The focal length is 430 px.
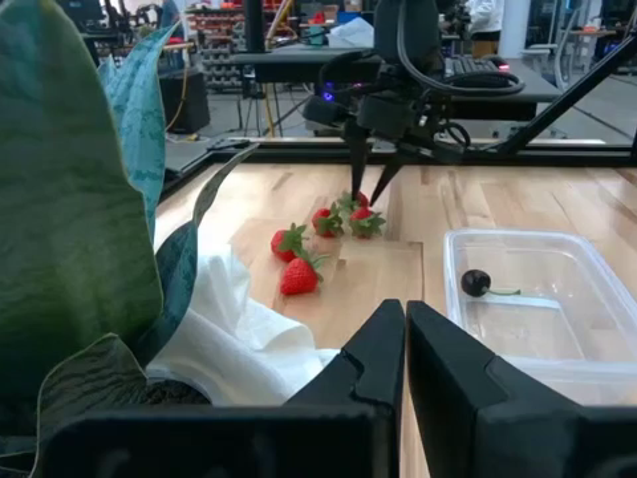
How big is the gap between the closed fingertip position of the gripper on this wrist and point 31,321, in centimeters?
9.5

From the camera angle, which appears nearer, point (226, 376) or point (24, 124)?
point (24, 124)

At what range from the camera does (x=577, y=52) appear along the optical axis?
4050 mm

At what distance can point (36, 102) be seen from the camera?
2.74 inches

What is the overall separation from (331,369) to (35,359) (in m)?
0.105

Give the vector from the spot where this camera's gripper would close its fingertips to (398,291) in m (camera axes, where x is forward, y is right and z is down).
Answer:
(0.300, 0.056, 0.030)

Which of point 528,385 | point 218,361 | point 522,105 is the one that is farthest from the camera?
point 522,105

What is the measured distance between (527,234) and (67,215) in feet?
1.303

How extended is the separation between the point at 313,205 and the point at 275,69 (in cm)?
63.9

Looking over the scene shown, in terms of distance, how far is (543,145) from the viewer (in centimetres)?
72.6

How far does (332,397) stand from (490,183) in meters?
0.642

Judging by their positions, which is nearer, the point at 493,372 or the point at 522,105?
the point at 493,372

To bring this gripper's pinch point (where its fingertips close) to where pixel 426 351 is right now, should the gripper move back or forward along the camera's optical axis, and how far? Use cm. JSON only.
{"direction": "back", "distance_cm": 3.0}

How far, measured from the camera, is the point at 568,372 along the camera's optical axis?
0.814 feet

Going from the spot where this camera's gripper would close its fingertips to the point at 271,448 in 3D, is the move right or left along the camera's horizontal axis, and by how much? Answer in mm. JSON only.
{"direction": "left", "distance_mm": 26}

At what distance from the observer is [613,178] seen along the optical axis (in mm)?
629

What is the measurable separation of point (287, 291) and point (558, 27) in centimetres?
483.1

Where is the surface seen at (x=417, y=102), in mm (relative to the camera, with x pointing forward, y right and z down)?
(436, 103, -140)

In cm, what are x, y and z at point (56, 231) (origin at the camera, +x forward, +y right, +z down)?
(9.8, -5.6, -0.2)

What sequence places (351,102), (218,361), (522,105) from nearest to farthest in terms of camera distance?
1. (218,361)
2. (351,102)
3. (522,105)

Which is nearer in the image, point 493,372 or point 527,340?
point 493,372

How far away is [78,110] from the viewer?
7.3 cm

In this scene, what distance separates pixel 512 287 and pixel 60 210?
1.272 ft

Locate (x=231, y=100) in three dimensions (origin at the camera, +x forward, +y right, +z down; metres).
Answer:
(4.701, -0.908, -1.474)

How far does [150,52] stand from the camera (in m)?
0.188

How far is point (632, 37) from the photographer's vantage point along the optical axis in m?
0.611

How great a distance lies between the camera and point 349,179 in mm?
685
